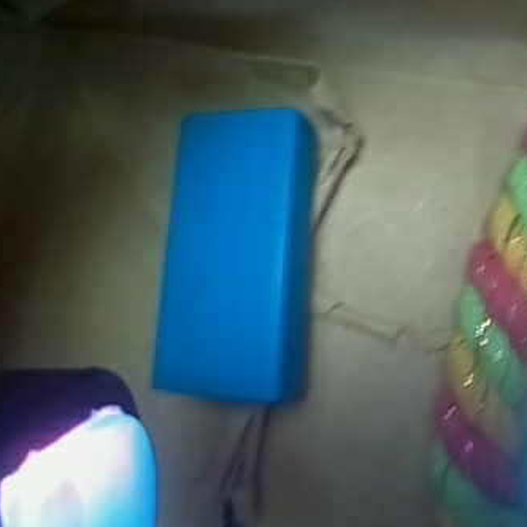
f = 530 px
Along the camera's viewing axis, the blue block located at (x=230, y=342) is 10.6 cm out.
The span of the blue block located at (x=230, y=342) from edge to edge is 3.1 cm.
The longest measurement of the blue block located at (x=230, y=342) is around 6.1 cm.
